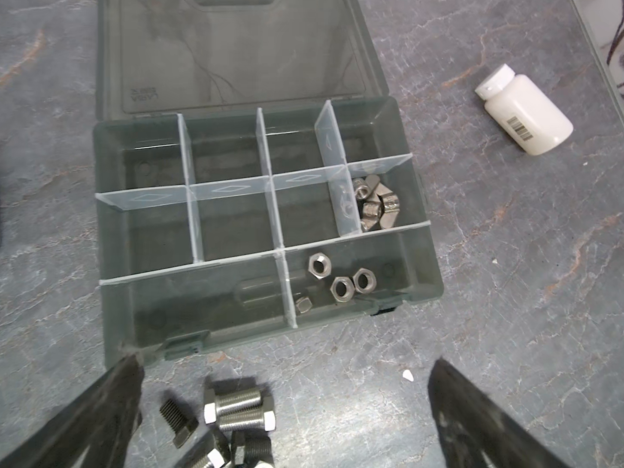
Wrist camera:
- the white bottle at (x=527, y=110) maximum length: 11.0 centimetres
- distance from the open organizer box at (x=175, y=310) to the wing nuts at (x=373, y=205): 22.2 centimetres
- distance from the silver hex nuts at (x=340, y=283) to the white bottle at (x=527, y=110): 29.2 centimetres
- the wing nuts at (x=373, y=205) z distance from camera: 30.6 centimetres
- the white bottle at (x=527, y=110)/the open organizer box at (x=175, y=310) farther from lens: the white bottle
